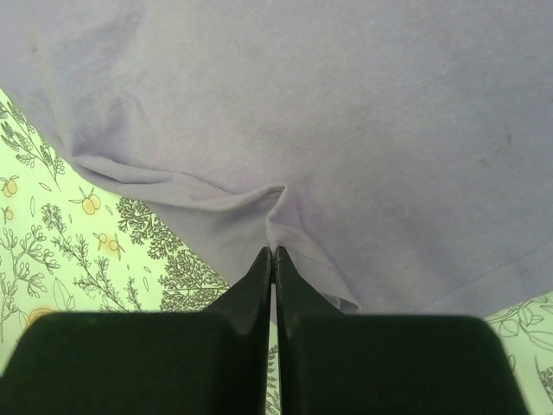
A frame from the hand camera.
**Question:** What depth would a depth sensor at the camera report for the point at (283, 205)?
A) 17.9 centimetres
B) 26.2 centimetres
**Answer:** A

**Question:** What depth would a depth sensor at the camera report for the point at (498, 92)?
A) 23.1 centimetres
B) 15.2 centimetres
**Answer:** B

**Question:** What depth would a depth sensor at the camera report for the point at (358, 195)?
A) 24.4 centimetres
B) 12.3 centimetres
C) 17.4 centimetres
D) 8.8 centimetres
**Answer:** C

